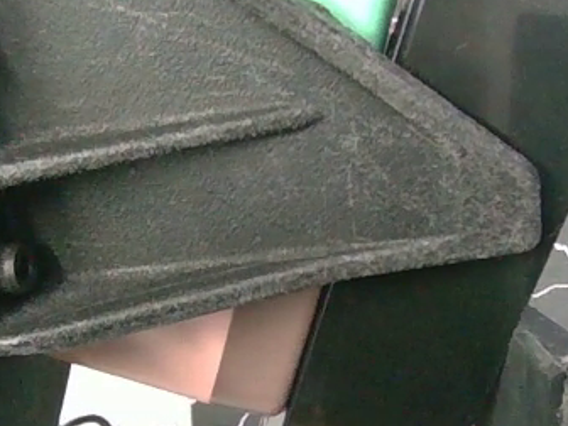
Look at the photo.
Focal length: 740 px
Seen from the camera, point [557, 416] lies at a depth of 0.088 m.
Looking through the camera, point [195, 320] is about 0.100 m away.
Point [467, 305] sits 0.101 m from the camera.
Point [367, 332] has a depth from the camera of 0.102 m.
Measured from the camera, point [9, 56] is 0.083 m away.
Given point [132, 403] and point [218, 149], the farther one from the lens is point [132, 403].
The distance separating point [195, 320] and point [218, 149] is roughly 0.026 m.
